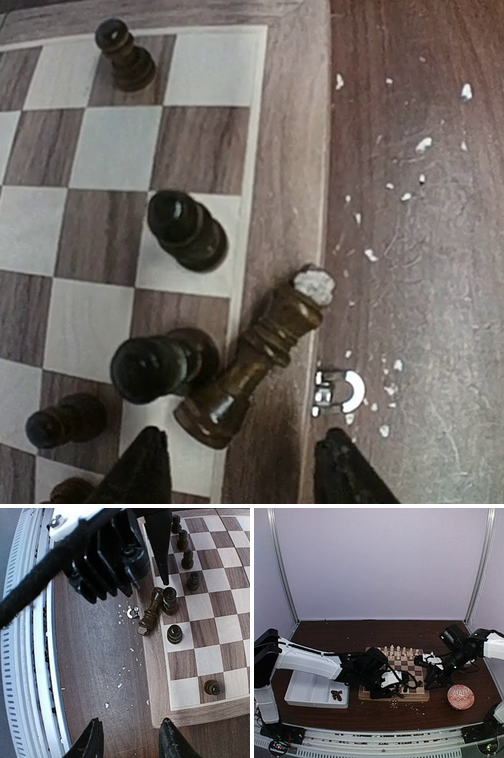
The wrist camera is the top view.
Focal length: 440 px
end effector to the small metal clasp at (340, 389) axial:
39 millimeters.
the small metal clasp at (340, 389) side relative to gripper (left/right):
Right.
